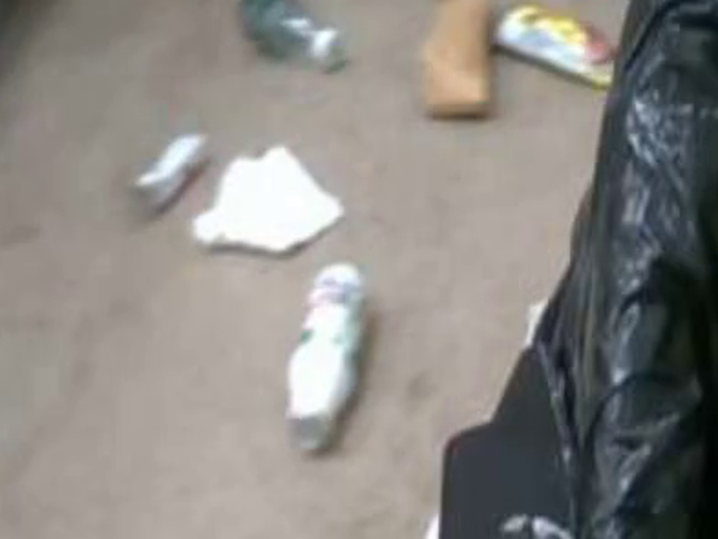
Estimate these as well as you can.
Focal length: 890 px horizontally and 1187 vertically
[request] The spot at pixel x=466, y=251 and the spot at pixel x=309, y=349: distance?
A: 7.6 inches B: 4.5 inches C: 2.7 inches
[reply] A
[request] How far does the spot at pixel x=90, y=42 lie from the point of view of this shot?
A: 34.9 inches B: 52.5 inches
[reply] B
[request] distance from camera to the spot at pixel x=472, y=247?
A: 32.9 inches B: 55.5 inches
[reply] A
[request] Looking at this photo, what's the depth of the spot at pixel x=309, y=349?
A: 28.1 inches B: 15.9 inches
[reply] A
[request] Is it more than 20 inches from the camera to the spot at pixel x=388, y=2?
A: Yes B: No
[reply] A
[request] How far away does the spot at pixel x=671, y=15 sit from the point where this was shot?
A: 9.5 inches B: 41.1 inches C: 4.5 inches D: 19.7 inches
[reply] C
